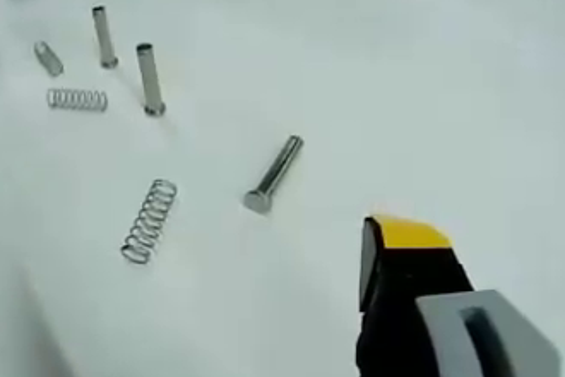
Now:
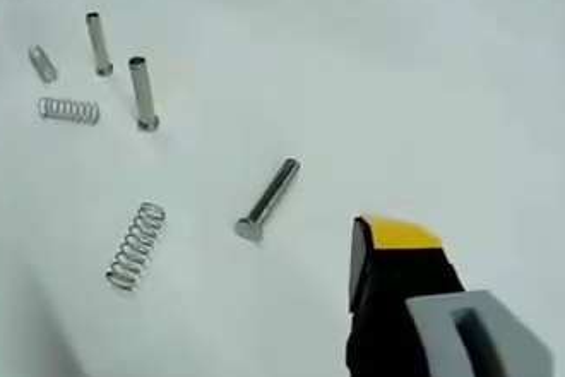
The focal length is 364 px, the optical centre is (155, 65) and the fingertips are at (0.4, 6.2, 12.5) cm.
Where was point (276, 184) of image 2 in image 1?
[282, 158]
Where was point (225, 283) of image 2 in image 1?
[236, 254]
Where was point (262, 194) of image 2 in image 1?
[269, 168]
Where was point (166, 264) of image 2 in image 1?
[177, 241]
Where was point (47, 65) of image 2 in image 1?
[53, 60]
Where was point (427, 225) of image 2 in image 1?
[435, 225]
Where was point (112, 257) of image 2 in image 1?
[126, 232]
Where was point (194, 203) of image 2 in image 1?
[203, 180]
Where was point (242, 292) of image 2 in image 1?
[253, 262]
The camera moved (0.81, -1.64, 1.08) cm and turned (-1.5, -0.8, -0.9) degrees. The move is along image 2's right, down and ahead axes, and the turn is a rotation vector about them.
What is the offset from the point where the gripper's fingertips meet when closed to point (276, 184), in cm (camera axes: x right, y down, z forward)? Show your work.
In image 1: (282, 158)
Lens distortion: noticeable, but triangulation still works here
Corrected for the turn = (282, 158) rotated by (1.5, 0.8, 0.9) degrees = (285, 150)
Parallax in y = 150 - 184 = -34 px
Pixels from centre = 150 - 65 = 85 px
Depth = (focal length * move down - pixels from centre * move ahead) / parallax = (364 * (-1.64) - 85 * 1.08) / (-34) = (-596.96 - 91.8) / (-34) = -688.76 / (-34) = 20.3 cm
Right of the camera ≈ 7.3 cm
Down from the camera ≈ 7.1 cm
Offset = (right, down, depth) - fingertips = (7.3, 7.1, 20.3) - (0.4, 6.2, 12.5) = (6.9, 0.9, 7.8) cm
Would the fingertips close on that exact spot? no
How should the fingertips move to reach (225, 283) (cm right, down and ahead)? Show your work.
In image 1: (236, 254)
Lens distortion: too large to triangulate
Estimated depth ≈ 16.3 cm
Right of the camera ≈ 3.6 cm
Down from the camera ≈ 11.4 cm
Offset = (right, down, depth) - fingertips = (3.6, 11.4, 16.3) - (0.4, 6.2, 12.5) = (3.2, 5.2, 3.8) cm
Would the fingertips close on that exact spot? no
